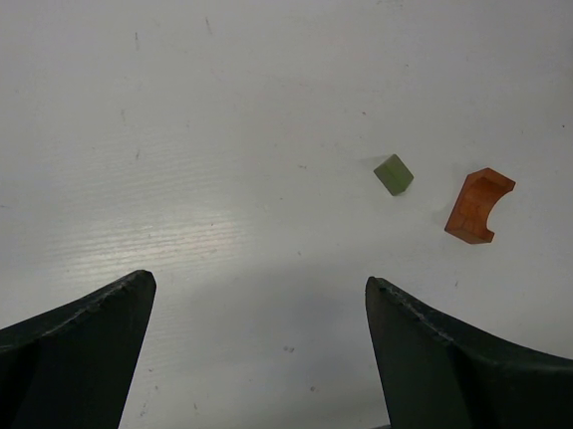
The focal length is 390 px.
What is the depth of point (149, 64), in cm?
33.9
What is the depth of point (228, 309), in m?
0.33
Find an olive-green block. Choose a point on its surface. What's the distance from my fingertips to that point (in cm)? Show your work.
Where the fingertips would meet: at (256, 283), depth ≈ 14.9 cm
Olive-green block: at (394, 173), depth ≈ 35.1 cm
Forward = object depth - fingertip depth = 35.1 - 14.9 = 20.2 cm
Right of the fingertips ≈ 11.5 cm
Down from the fingertips ≈ -7.6 cm
Total distance = sqrt(forward^2 + right^2 + down^2) = sqrt(20.2^2 + 11.5^2 + (-7.6)^2) = 24.5 cm
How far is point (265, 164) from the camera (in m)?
0.34
